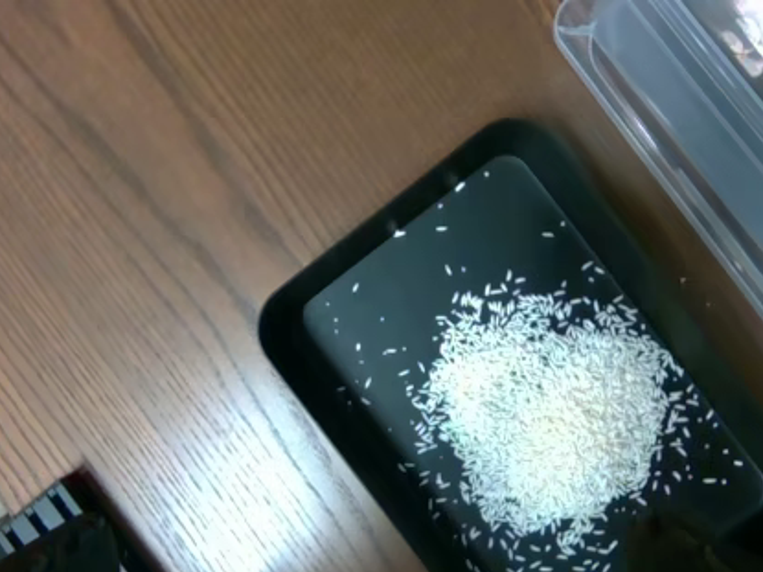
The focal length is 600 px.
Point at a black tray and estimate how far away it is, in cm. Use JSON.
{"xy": [502, 212], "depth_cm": 34.2}
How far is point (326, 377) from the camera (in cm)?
36.0
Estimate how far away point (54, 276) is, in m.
0.38
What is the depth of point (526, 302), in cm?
34.3
